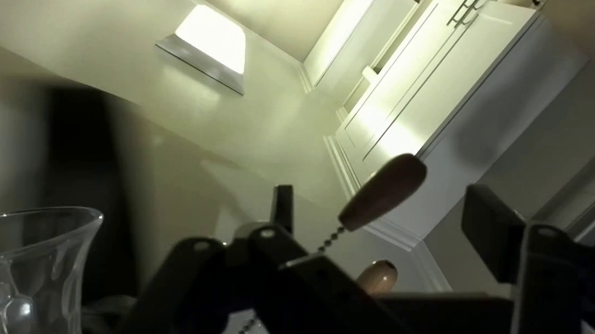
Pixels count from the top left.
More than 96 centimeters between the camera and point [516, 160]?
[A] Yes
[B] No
[A]
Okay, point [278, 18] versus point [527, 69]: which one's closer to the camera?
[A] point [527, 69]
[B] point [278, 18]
[A]
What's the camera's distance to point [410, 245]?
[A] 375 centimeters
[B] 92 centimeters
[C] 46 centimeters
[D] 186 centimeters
[D]
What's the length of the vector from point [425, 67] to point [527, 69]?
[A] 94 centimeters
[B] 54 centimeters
[B]
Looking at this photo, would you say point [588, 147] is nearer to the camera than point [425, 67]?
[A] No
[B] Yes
[B]
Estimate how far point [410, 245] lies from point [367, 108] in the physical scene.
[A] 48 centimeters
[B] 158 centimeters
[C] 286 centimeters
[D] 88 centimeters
[D]
